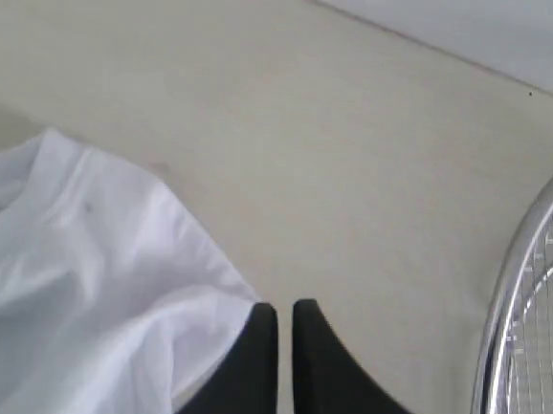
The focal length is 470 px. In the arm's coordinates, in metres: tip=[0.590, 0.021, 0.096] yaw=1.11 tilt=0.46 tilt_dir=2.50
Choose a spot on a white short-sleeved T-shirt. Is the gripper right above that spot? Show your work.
White short-sleeved T-shirt: at (86, 286)
Where the gripper would land: (265, 304)
Gap right in the image ≈ -0.077 m
Gap up in the image ≈ 0.007 m
Image right, in the arm's axes = (cos(yaw), sin(yaw)) = (cos(1.11), sin(1.11)) = (0.445, 0.896)
Image up, in the arm's axes = (-sin(yaw), cos(yaw)) = (-0.896, 0.445)
Move = gap right × image right + gap up × image up = -0.077 × (0.445, 0.896) + 0.007 × (-0.896, 0.445) = (-0.041, -0.066) m
Goal = tip + move = (0.590, 0.021) + (-0.041, -0.066) = (0.549, -0.045) m
Distance to move = √((-0.041)² + (-0.066)²) = 0.078 m
Lined up (within 0.02 m)? 0.078 ≥ 0.02, so no
